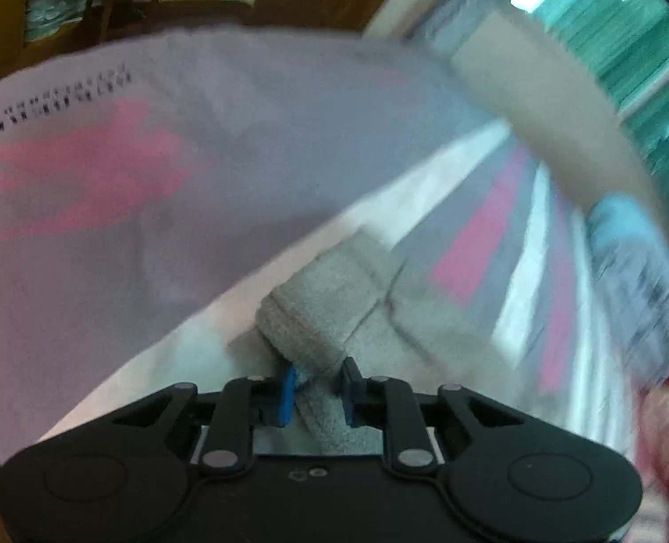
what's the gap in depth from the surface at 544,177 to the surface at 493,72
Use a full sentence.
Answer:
From the camera, the surface at 493,72 is more distant than the surface at 544,177 by 12.5 inches.
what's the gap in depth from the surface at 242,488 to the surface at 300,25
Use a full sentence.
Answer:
From the camera, the surface at 300,25 is more distant than the surface at 242,488 by 56.8 inches.
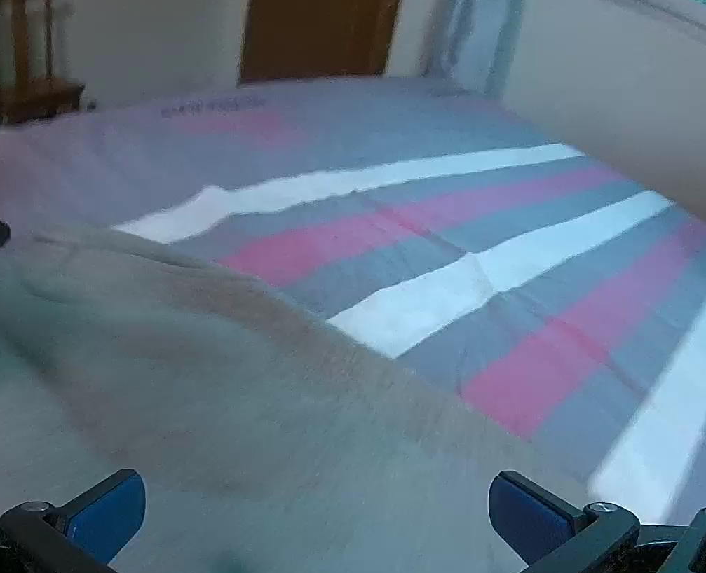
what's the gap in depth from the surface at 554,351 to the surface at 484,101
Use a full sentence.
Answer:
From the camera, the surface at 484,101 is more distant than the surface at 554,351 by 41.0 inches.
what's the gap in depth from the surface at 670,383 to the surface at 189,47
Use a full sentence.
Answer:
From the camera, the surface at 189,47 is more distant than the surface at 670,383 by 62.8 inches.
